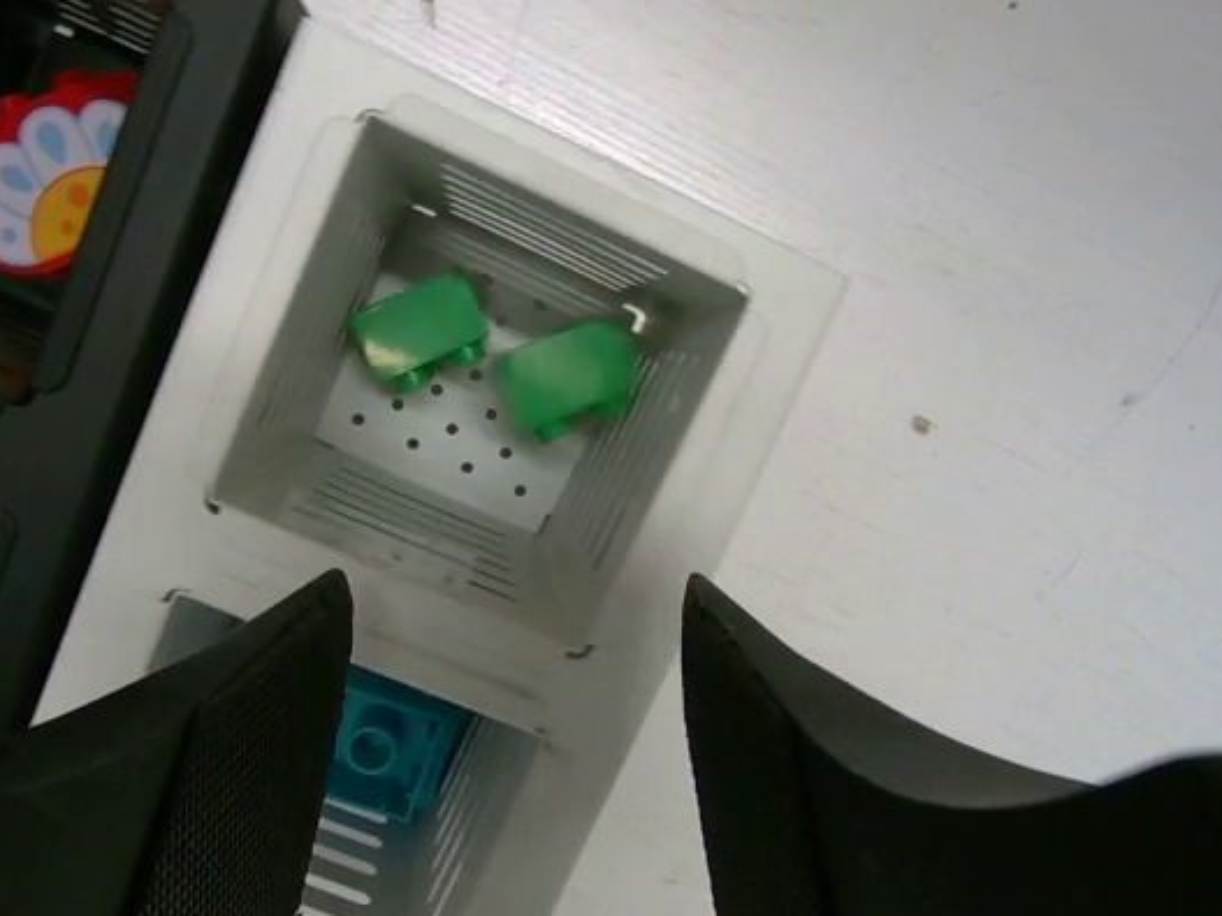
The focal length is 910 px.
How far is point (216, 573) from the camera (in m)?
0.165
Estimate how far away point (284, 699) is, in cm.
11.1
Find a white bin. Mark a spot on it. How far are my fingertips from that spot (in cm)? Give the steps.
Where the fingertips would meet: pixel (514, 592), depth ~ 14.9 cm
White bin: pixel (559, 627), depth ~ 18.1 cm
Ahead = object depth - fingertip depth = 18.1 - 14.9 = 3.2 cm
Right of the fingertips ~ 0.8 cm
Down from the fingertips ~ 1.0 cm
Total distance = sqrt(ahead**2 + right**2 + down**2) = sqrt(3.2**2 + 0.8**2 + 1.0**2) = 3.4 cm
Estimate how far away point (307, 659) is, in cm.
12.1
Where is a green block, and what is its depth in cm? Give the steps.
Location: (576, 372)
Edge pixels: (509, 403), (636, 354)
Size in pixels = sqrt((636 - 509)**2 + (403 - 354)**2) = 136 px
Real size ~ 3.7 cm
Distance from the camera = focal length * real size / size in pixels = 910 * 3.7 / 136 = 24.8 cm
